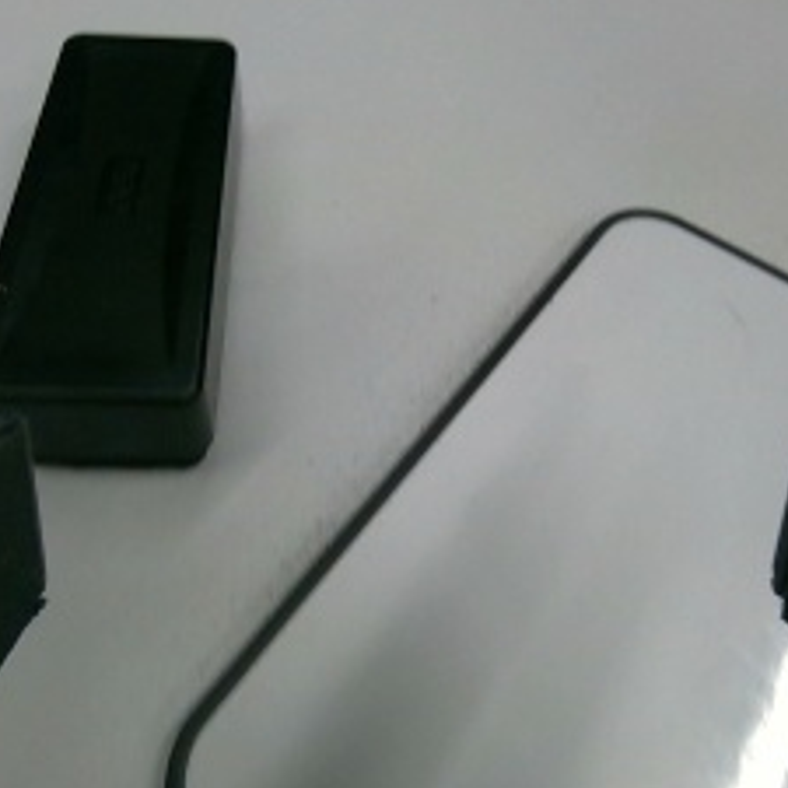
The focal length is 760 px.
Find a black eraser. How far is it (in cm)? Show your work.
Location: (106, 243)
Edges: (2, 240), (225, 260)
Size in the image = √((225 − 2)² + (260 − 240)²) = 224 px
Actual size ≈ 5.0 cm
Distance from the camera = focal length × actual size ÷ size in the image = 760 × 5.0 ÷ 224 = 17.0 cm
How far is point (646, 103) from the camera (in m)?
0.26
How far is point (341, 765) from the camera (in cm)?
14.0
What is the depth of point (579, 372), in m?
0.19
